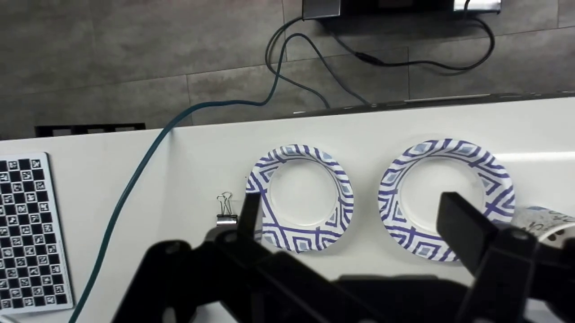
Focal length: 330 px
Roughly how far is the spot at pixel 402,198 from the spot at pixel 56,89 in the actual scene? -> Around 174.4 centimeters
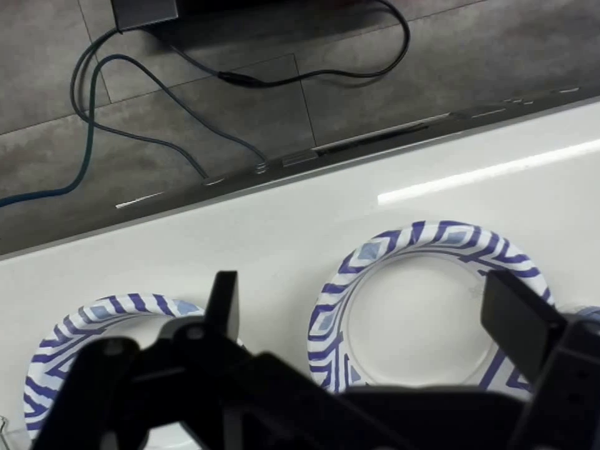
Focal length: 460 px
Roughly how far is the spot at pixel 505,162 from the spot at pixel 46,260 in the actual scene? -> Around 31.3 centimeters
